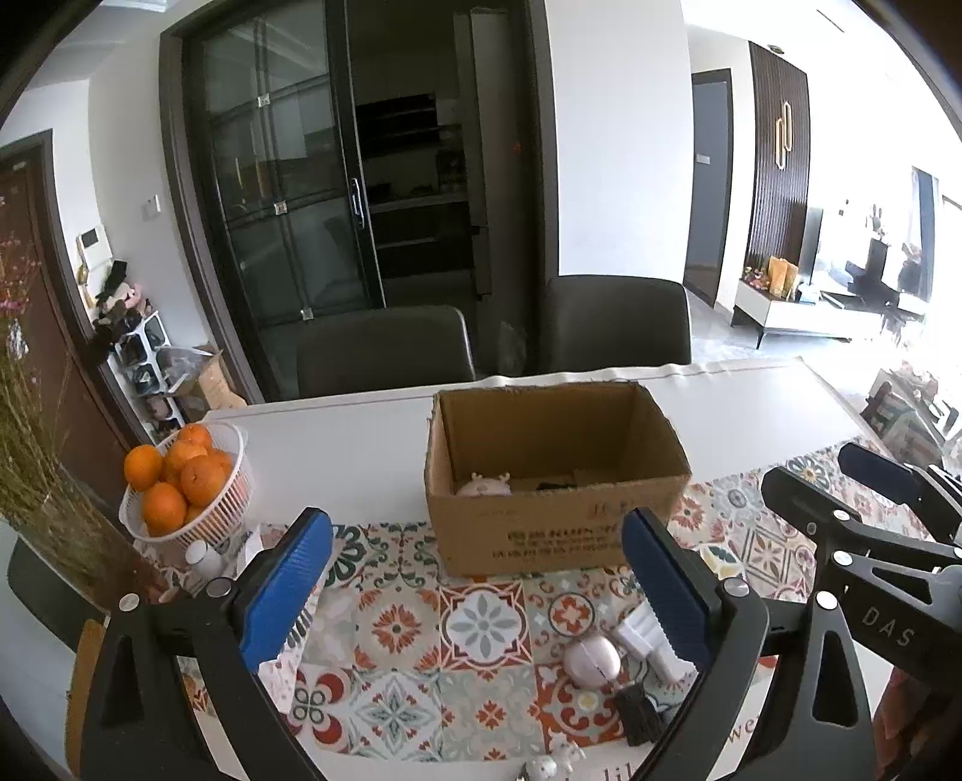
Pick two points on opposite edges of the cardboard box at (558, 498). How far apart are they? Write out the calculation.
Real size ≈ 20.0 cm
Edges: (552, 385), (562, 569)
Apparent size = √((562 - 552)² + (569 - 385)²) = 184 px
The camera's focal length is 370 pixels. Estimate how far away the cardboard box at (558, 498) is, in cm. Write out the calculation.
Distance = focal length · real size / apparent size = 370 · 20.0 / 184 = 40.2 cm
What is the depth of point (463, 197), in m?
2.784
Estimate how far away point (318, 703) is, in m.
0.261
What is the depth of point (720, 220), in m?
2.674
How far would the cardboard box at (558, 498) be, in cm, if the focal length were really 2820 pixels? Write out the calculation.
Distance = focal length · real size / apparent size = 2820 · 20.0 / 184 = 306.5 cm
